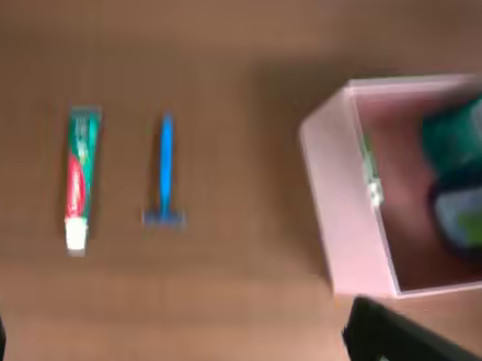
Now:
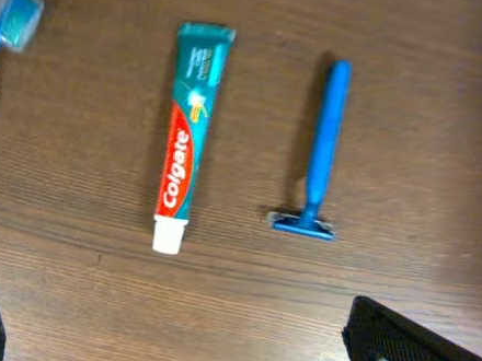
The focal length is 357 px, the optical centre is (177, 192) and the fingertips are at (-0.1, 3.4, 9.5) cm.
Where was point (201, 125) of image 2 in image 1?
[86, 163]
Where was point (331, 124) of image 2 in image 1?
[165, 150]
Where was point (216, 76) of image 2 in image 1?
[94, 135]
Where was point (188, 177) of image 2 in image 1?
[83, 194]
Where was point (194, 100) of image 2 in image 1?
[81, 152]
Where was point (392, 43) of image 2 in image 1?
[196, 101]
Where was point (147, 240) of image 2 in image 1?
[63, 243]
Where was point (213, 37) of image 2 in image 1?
[89, 112]
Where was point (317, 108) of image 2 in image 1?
[159, 145]
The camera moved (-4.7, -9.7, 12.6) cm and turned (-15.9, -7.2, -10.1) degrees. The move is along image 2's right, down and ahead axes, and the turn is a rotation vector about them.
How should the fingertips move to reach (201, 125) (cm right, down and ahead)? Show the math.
Same point in image 1: (86, 163)
Lens distortion: small
Without the rotation = (86, 163) rotated by (15.9, 7.2, 10.1) degrees = (144, 48)
Shift in y = 48 - 125 = -77 px
Pixels from centre = 48 - 192 = -144 px
Depth = (focal length * move down - pixels from centre * move ahead) / shift = (357 * (-9.7) - (-144) * 12.6) / (-77) = (-3462.9 - (-1814.4)) / (-77) = -1648.5 / (-77) = 21.4 cm
Right of the camera = (x - centre x) * depth / focal length = (201 - 177) * 21.4 / 357 = 1.4 cm
Down from the camera = (y - centre y) * depth / focal length = (125 - 192) * 21.4 / 357 = -4.0 cm
From the fingertips = (right, down, depth) - fingertips = (1.4, -4.0, 21.4) - (-0.1, 3.4, 9.5) = (1.5, -7.4, 11.9) cm
Between the fingers? no
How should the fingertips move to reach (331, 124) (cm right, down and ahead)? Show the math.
Same point in image 1: (165, 150)
Lens distortion: small
Without the rotation = (165, 150) rotated by (15.9, 7.2, 10.1) degrees = (228, 46)
Shift in x = 228 - 331 = -103 px
Pixels from centre = 228 - 177 = 51 px
Depth = (focal length * move right - pixels from centre * move ahead) / shift = (357 * (-4.7) - 51 * 12.6) / (-103) = (-1677.9 - 642.6) / (-103) = -2320.5 / (-103) = 22.5 cm
Right of the camera = (x - centre x) * depth / focal length = (331 - 177) * 22.5 / 357 = 9.7 cm
Down from the camera = (y - centre y) * depth / focal length = (124 - 192) * 22.5 / 357 = -4.3 cm
From the fingertips = (right, down, depth) - fingertips = (9.7, -4.3, 22.5) - (-0.1, 3.4, 9.5) = (9.8, -7.7, 13.0) cm
Between the fingers? no
